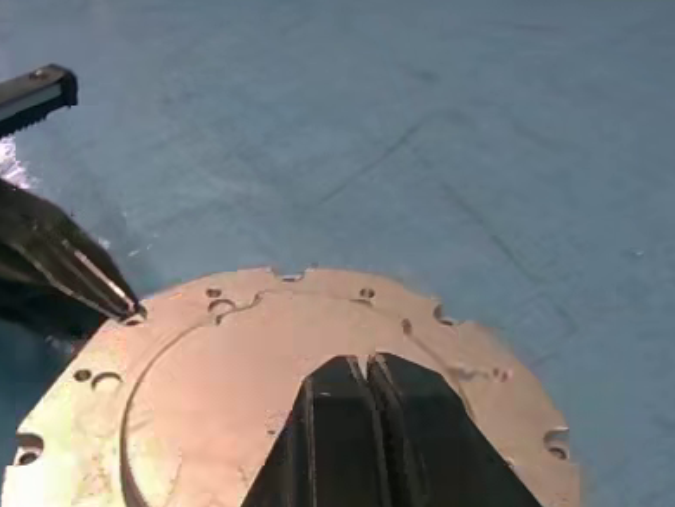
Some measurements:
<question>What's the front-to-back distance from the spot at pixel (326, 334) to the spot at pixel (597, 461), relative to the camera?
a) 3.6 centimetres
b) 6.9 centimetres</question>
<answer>a</answer>
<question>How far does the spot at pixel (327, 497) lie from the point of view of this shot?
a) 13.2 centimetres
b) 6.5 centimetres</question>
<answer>b</answer>
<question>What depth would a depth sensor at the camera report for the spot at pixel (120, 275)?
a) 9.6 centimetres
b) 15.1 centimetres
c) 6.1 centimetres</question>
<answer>b</answer>
